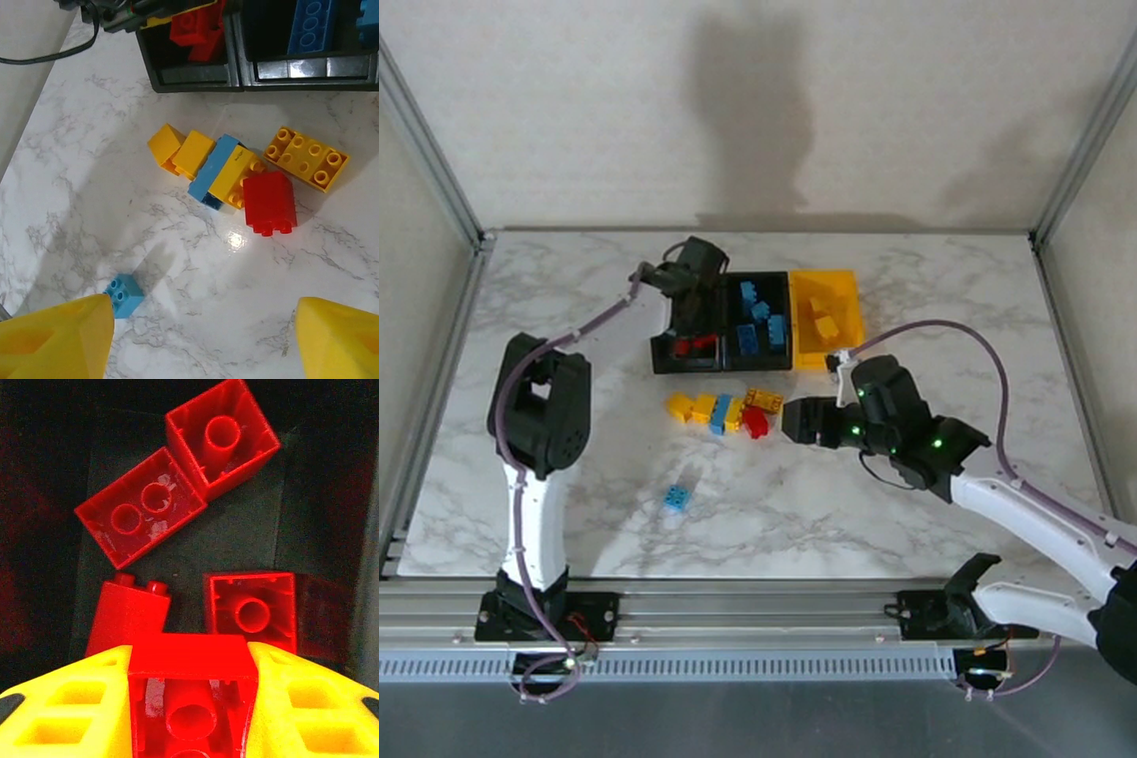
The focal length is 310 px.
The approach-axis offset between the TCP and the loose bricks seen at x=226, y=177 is 176 mm.
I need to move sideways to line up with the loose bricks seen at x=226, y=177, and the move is 18 mm to the right.
